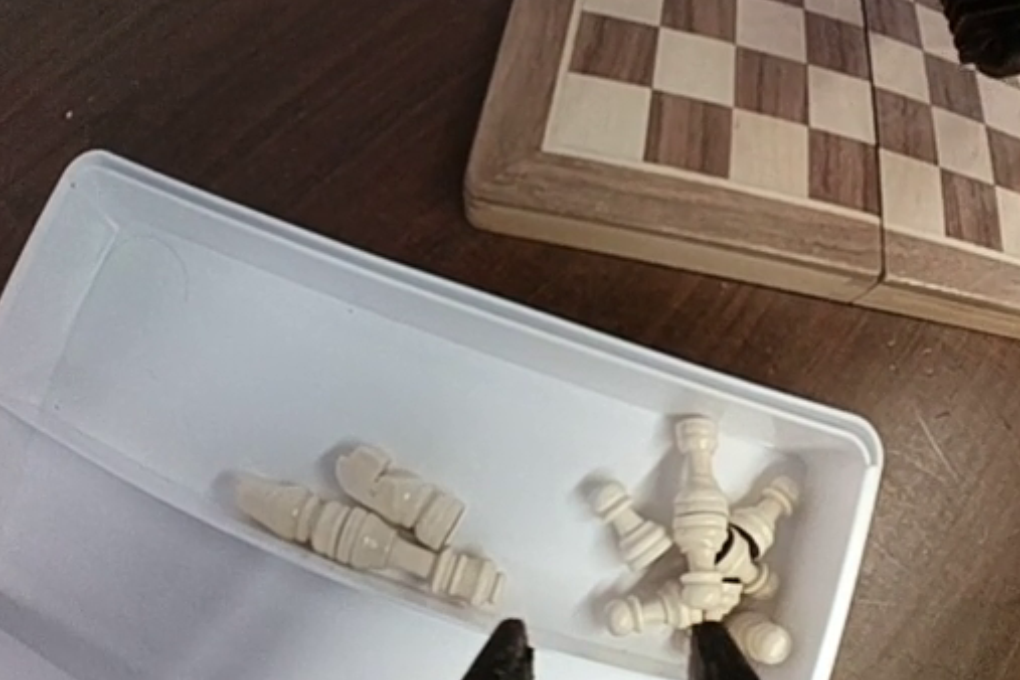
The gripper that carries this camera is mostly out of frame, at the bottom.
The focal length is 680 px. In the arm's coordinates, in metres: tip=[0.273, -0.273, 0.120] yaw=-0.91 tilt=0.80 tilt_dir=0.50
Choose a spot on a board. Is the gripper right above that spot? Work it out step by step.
Board: at (733, 93)
Spot straight below the gripper: (557, 601)
Error right in the image ≈ 0.056 m
Error up in the image ≈ 0.170 m
Image right, in the arm's axes = (cos(yaw), sin(yaw)) = (cos(-0.91), sin(-0.91)) = (0.614, -0.790)
Image up, in the arm's axes = (-sin(yaw), cos(yaw)) = (0.790, 0.614)
Move = error right × image right + error up × image up = 0.056 × (0.614, -0.790) + 0.170 × (0.790, 0.614) = (0.169, 0.060) m
Goal = tip + move = (0.273, -0.273) + (0.169, 0.060) = (0.442, -0.213) m
Length of the move = √(0.169² + 0.060²) = 0.179 m
Lined up (within 0.02 m)? 0.179 ≥ 0.02, so no
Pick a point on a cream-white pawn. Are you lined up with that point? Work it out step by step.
Cream-white pawn: at (642, 540)
Spot straight below the gripper: (557, 601)
Error right in the image ≈ 0.023 m
Error up in the image ≈ 0.019 m
Image right, in the arm's axes = (cos(yaw), sin(yaw)) = (cos(-0.91), sin(-0.91)) = (0.614, -0.790)
Image up, in the arm's axes = (-sin(yaw), cos(yaw)) = (0.790, 0.614)
Move = error right × image right + error up × image up = 0.023 × (0.614, -0.790) + 0.019 × (0.790, 0.614) = (0.029, -0.007) m
Goal = tip + move = (0.273, -0.273) + (0.029, -0.007) = (0.302, -0.280) m
Length of the move = √(0.029² + (-0.007)²) = 0.030 m
Lined up (within 0.02 m)? 0.030 ≥ 0.02, so no
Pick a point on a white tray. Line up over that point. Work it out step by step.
White tray: at (178, 341)
Spot straight below the gripper: (557, 601)
Error right in the image ≈ -0.130 m
Error up in the image ≈ 0.073 m
Image right, in the arm's axes = (cos(yaw), sin(yaw)) = (cos(-0.91), sin(-0.91)) = (0.614, -0.790)
Image up, in the arm's axes = (-sin(yaw), cos(yaw)) = (0.790, 0.614)
Move = error right × image right + error up × image up = -0.130 × (0.614, -0.790) + 0.073 × (0.790, 0.614) = (-0.022, 0.148) m
Goal = tip + move = (0.273, -0.273) + (-0.022, 0.148) = (0.251, -0.125) m
Length of the move = √((-0.022)² + 0.148²) = 0.150 m
Lined up already (within 0.02 m)? 0.150 ≥ 0.02, so no
